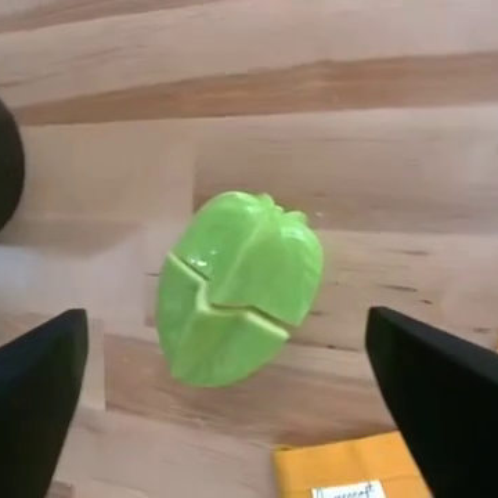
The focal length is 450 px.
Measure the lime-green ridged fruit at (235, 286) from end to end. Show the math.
Real size: about 7.3 cm
Endpoints: (174, 376), (287, 212)
Apparent size = sqrt((287 - 174)^2 + (376 - 212)^2) = 199 px
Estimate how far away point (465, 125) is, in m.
0.153
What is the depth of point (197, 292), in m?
0.152
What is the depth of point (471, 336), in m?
0.160
